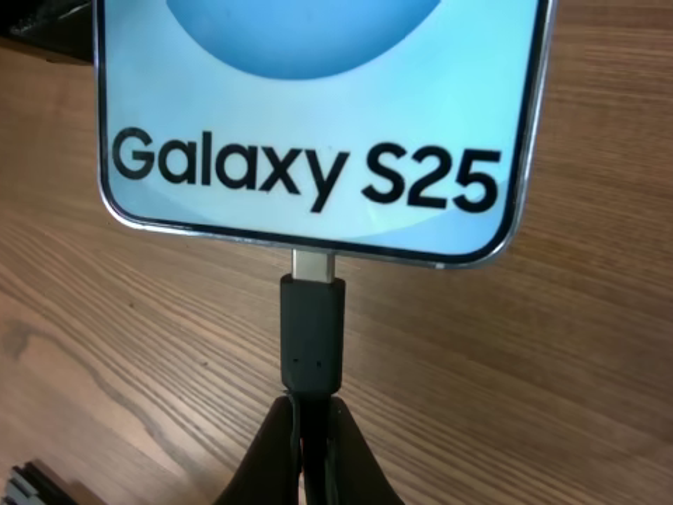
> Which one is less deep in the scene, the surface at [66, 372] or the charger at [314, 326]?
charger at [314, 326]
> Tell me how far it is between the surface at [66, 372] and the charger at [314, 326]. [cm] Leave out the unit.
46.3
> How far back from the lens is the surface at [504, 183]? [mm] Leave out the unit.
69
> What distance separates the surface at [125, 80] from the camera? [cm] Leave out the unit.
7.7
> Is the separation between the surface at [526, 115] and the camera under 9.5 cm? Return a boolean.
True
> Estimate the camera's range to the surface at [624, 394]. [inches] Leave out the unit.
10.7
